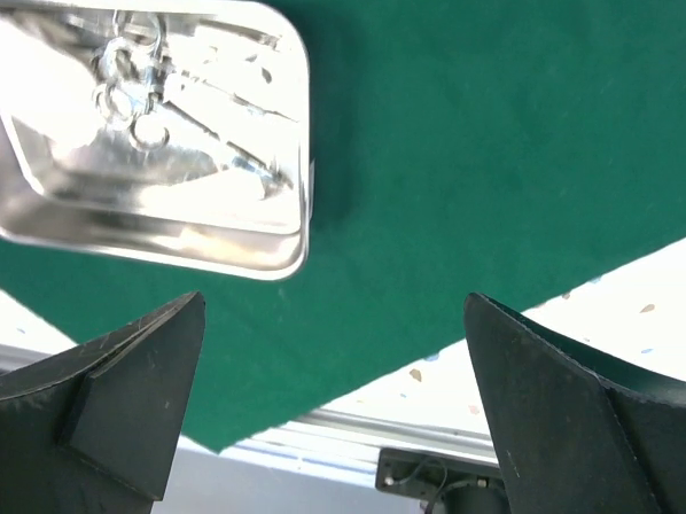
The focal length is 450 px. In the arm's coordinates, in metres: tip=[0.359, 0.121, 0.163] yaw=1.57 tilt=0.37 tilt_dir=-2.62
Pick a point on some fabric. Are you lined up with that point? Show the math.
Fabric: at (503, 109)
Going straight down, the gripper lands at: (382, 146)
Offset right in the image ≈ 0.067 m
Offset up in the image ≈ 0.026 m
Image right, in the arm's axes = (cos(yaw), sin(yaw)) = (cos(1.57), sin(1.57)) = (0.001, 1.000)
Image up, in the arm's axes = (-sin(yaw), cos(yaw)) = (-1.000, 0.001)
Move = offset right × image right + offset up × image up = 0.067 × (0.001, 1.000) + 0.026 × (-1.000, 0.001) = (-0.026, 0.067) m
Target = tip + move = (0.359, 0.121) + (-0.026, 0.067) = (0.333, 0.188) m
Distance to move = √((-0.026)² + 0.067²) = 0.072 m
Lined up (within 0.02 m)? 0.072 ≥ 0.02, so no
